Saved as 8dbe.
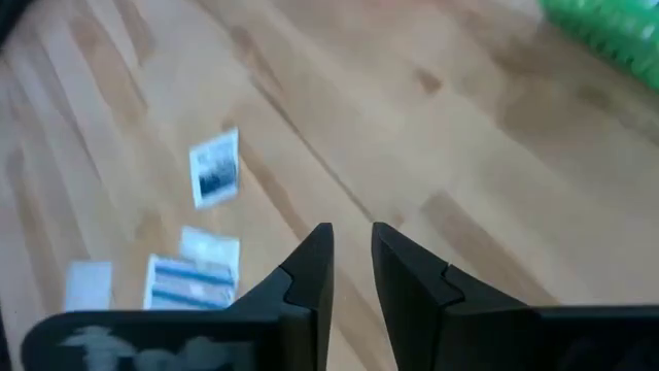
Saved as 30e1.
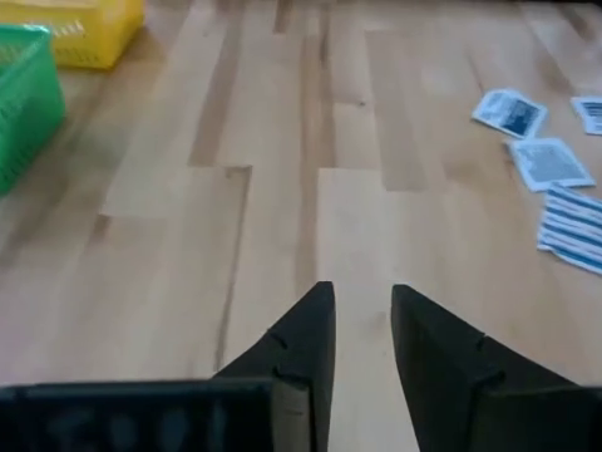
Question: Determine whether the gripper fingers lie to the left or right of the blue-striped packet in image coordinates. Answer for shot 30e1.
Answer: left

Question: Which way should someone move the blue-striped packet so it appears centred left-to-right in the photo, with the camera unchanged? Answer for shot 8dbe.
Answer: right

